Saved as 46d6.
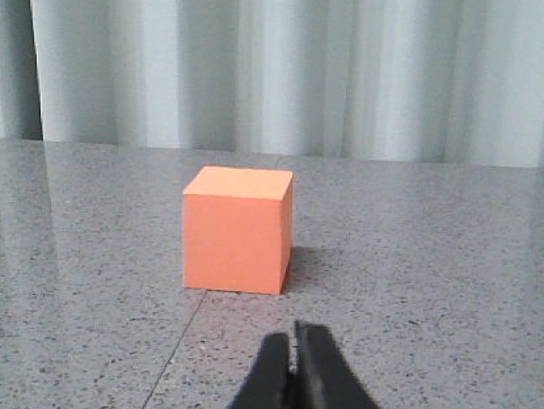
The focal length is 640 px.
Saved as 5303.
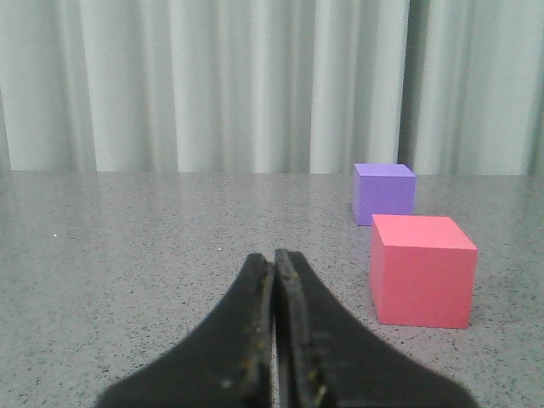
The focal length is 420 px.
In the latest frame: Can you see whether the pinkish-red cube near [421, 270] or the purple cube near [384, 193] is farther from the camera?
purple cube

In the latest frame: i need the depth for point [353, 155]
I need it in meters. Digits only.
0.740

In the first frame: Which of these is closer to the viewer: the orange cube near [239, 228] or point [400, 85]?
orange cube near [239, 228]

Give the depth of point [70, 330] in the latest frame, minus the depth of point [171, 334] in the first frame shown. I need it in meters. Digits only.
-0.056

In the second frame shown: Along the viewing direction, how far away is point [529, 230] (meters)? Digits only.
0.465

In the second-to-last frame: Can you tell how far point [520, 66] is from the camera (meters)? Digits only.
0.667

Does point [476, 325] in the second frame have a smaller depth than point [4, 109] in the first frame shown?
Yes

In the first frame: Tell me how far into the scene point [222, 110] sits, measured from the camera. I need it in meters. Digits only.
0.748

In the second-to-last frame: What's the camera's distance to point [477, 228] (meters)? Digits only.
0.508

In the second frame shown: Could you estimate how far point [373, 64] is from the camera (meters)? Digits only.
0.684

